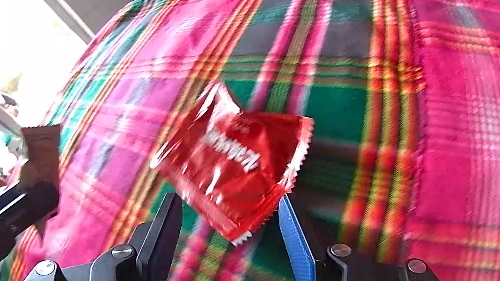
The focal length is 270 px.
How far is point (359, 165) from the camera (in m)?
0.12
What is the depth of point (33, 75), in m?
1.46
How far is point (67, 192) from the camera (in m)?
0.22
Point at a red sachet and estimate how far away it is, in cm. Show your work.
Location: (228, 160)
Endpoints: (195, 209), (267, 113)
Apparent span = sqrt((267 - 195)^2 + (209 - 113)^2) = 120 px
Actual span ≈ 6.5 cm
Depth = focal length * actual span / apparent span = 270 * 6.5 / 120 = 14.6 cm
